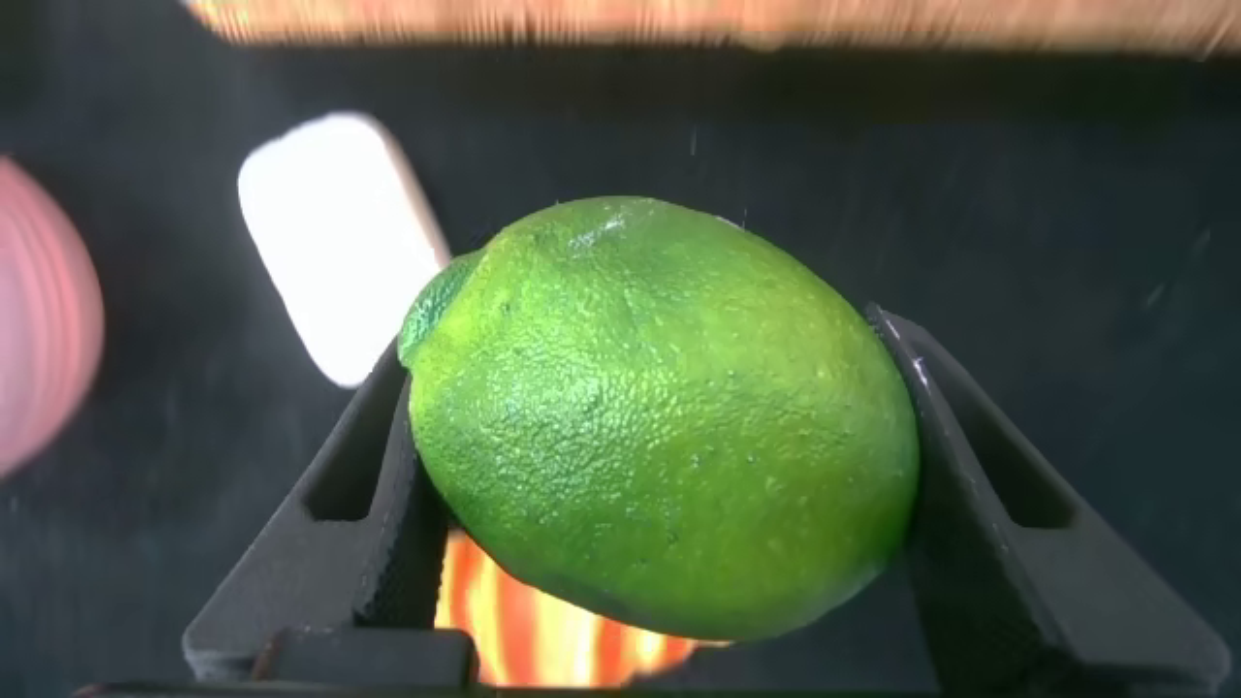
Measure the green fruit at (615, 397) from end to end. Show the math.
Physical span ≈ 8.2 cm
Opposite edges: (411, 310), (907, 522)
Span in the image = sqrt((907 - 411)^2 + (522 - 310)^2) = 539 px
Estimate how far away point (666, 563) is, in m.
0.081
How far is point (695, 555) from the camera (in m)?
0.081
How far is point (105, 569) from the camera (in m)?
0.283
